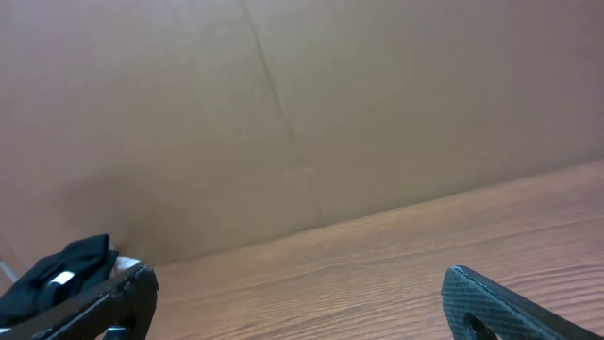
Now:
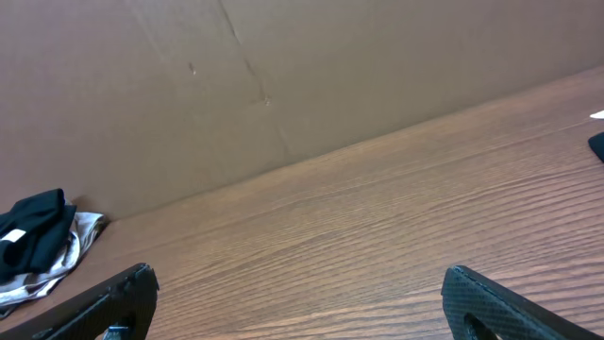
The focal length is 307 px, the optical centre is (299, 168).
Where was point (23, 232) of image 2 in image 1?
[70, 275]
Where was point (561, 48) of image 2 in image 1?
[596, 130]
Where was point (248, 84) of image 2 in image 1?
[289, 150]
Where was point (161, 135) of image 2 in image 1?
[204, 191]
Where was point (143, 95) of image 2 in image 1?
[193, 155]
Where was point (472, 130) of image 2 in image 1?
[507, 207]
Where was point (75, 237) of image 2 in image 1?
hidden
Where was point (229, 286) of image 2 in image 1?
out of view
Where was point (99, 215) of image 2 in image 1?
[136, 261]
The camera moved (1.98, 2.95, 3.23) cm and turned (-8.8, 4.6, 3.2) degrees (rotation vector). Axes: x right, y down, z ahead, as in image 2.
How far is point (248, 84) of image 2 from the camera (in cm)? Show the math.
In image 1: (289, 150)
Lens distortion: small
Corrected for the turn = (289, 150) rotated by (8.8, -4.6, -3.2) degrees = (261, 103)
Parallax in y = 103 - 84 = 19 px
Pixels from centre = 103 - 168 = -65 px
Depth = (focal length * move down - pixels from centre * move ahead) / parallax = (307 * 2.95 - (-65) * 3.23) / 19 = (905.65 - (-209.95)) / 19 = 1115.6 / 19 = 58.7 cm
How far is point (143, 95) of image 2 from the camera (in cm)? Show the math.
In image 1: (193, 155)
Lens distortion: small
Corrected for the turn = (193, 155) rotated by (8.8, -4.6, -3.2) degrees = (160, 113)
Parallax in y = 113 - 95 = 18 px
Pixels from centre = 113 - 168 = -55 px
Depth = (focal length * move down - pixels from centre * move ahead) / parallax = (307 * 2.95 - (-55) * 3.23) / 18 = (905.65 - (-177.65)) / 18 = 1083.3 / 18 = 60.2 cm
